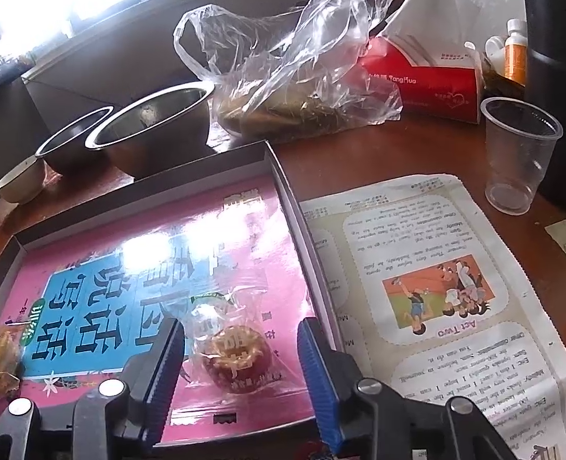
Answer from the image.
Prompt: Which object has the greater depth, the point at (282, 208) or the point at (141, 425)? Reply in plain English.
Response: Of the point at (282, 208) and the point at (141, 425), the one farther from the camera is the point at (282, 208).

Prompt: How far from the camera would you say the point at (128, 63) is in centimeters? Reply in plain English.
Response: The estimated depth of the point at (128, 63) from the camera is 106.5 cm.

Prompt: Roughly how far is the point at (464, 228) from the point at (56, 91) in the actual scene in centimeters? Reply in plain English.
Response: The segment joining the point at (464, 228) and the point at (56, 91) has a length of 149.0 cm.

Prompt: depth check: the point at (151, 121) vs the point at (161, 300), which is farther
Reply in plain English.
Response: Between the point at (151, 121) and the point at (161, 300), the more distant from the lens is the point at (151, 121).

